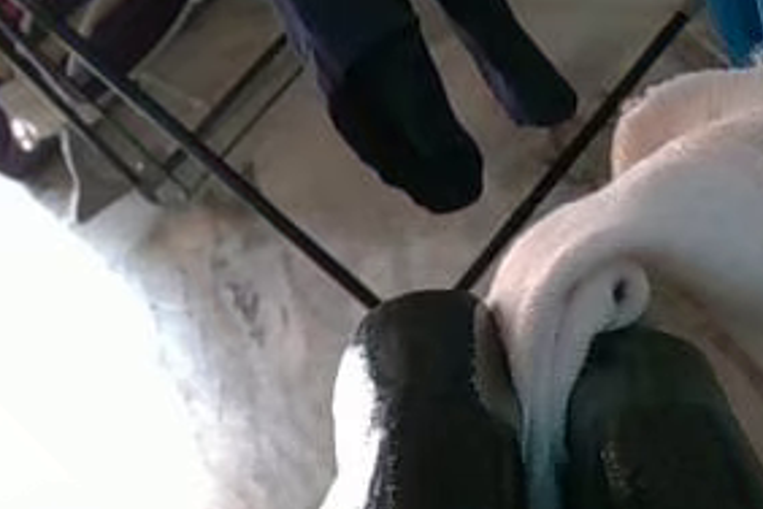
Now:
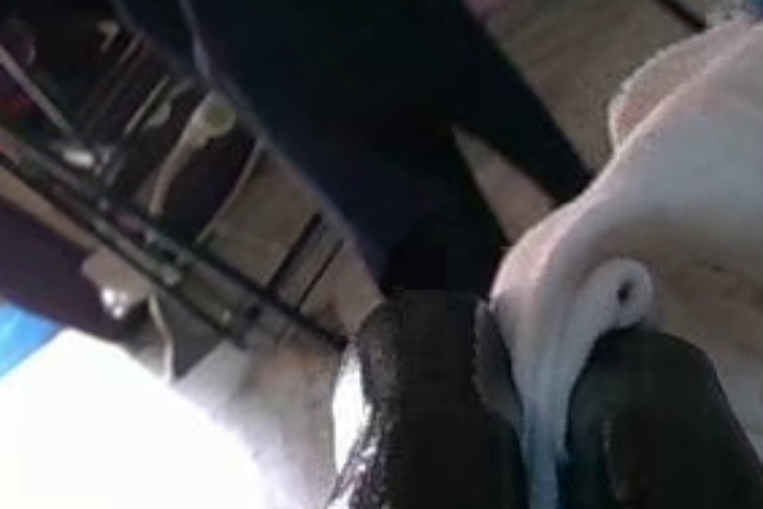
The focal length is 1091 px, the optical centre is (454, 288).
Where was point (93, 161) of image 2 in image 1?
out of view
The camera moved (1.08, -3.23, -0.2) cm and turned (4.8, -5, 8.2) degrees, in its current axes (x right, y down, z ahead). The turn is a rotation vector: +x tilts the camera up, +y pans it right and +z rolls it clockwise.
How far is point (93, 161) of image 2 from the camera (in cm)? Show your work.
Same point in image 1: out of view, so can't triangulate
Depth by eye ≈ 115.2 cm
